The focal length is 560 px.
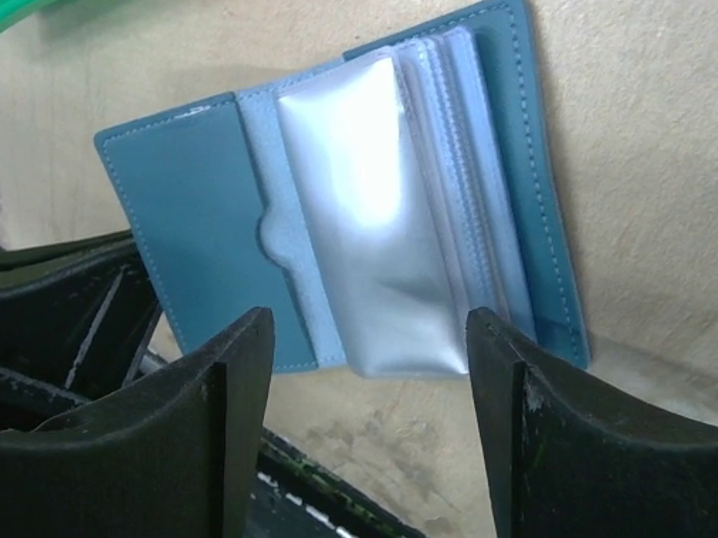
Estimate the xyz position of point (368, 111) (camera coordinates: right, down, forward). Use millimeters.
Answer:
(2, -42, 148)

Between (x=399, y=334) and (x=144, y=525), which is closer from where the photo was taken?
(x=144, y=525)

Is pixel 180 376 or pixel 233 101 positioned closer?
pixel 180 376

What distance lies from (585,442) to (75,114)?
11.47 inches

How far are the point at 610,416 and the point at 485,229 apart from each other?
0.074 meters

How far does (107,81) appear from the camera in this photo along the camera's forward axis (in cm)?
25.4

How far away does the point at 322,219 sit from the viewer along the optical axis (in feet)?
0.562

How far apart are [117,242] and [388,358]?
122 millimetres

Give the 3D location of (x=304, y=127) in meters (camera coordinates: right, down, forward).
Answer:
(-0.016, -0.041, 0.163)

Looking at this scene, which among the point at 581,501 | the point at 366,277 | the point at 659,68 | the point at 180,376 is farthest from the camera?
the point at 366,277

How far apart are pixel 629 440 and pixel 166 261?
180 millimetres

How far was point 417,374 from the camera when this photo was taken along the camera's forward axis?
0.175m

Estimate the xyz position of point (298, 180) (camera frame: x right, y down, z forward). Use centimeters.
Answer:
(-1.9, -2.7, 17.2)

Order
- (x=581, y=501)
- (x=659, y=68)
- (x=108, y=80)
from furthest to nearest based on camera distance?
(x=108, y=80) > (x=659, y=68) > (x=581, y=501)

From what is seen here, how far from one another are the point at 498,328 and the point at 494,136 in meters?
0.047

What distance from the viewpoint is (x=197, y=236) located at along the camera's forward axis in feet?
0.654

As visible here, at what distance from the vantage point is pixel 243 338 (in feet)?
0.387

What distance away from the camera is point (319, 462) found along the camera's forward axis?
255 millimetres

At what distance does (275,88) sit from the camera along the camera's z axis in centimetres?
17.3

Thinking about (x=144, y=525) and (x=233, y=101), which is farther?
(x=233, y=101)

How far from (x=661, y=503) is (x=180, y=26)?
0.719 ft

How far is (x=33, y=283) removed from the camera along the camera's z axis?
0.196 m

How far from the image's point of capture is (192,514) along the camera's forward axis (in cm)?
8.4
